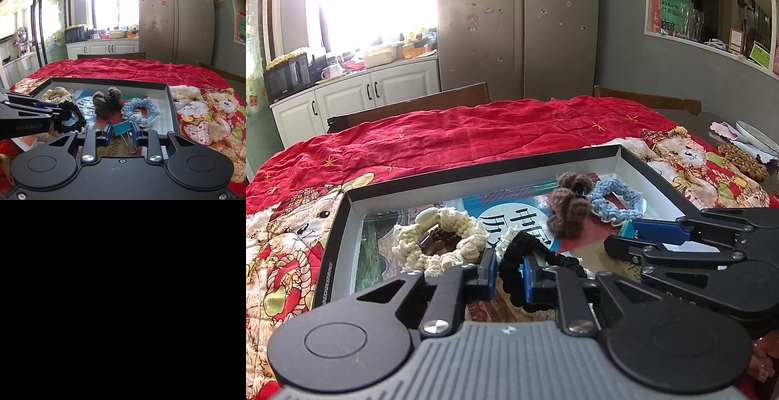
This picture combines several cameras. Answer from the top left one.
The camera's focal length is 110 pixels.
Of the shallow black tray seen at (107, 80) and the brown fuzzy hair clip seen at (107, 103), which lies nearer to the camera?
The brown fuzzy hair clip
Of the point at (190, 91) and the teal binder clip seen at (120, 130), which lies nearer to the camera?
The teal binder clip seen at (120, 130)
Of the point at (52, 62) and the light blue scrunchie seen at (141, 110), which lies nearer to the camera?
The light blue scrunchie seen at (141, 110)
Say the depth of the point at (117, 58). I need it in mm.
Approximately 695 mm
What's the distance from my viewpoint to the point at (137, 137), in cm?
Approximately 9.8 cm
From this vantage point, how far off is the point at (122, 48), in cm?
Approximately 161.5 cm
